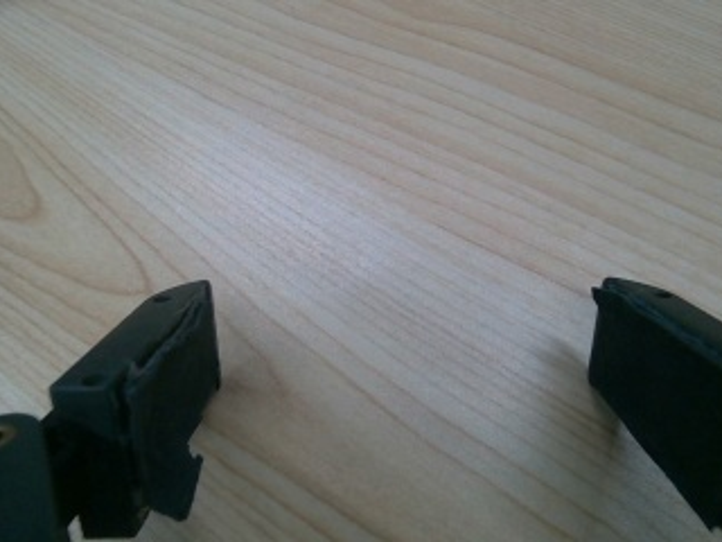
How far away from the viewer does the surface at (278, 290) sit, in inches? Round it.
5 in.
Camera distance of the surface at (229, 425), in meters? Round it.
0.11 m.
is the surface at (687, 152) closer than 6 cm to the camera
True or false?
False.
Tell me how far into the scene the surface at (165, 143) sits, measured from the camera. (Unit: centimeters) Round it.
14 cm.
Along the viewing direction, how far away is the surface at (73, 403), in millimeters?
58 mm.
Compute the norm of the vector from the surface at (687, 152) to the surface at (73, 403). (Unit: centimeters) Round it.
16 cm.
